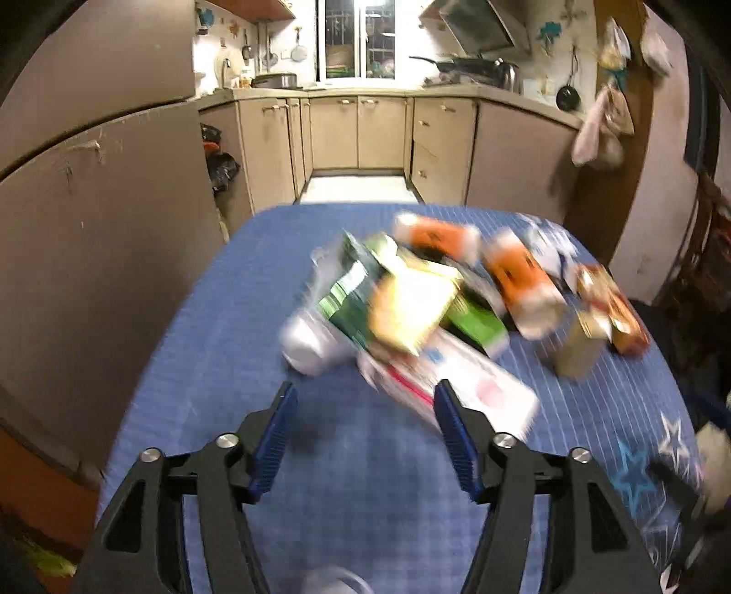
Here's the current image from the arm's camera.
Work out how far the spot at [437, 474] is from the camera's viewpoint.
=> Roughly 5.9 in.
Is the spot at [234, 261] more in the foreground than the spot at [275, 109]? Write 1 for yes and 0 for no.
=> 1
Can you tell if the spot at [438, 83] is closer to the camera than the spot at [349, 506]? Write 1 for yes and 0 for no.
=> 0
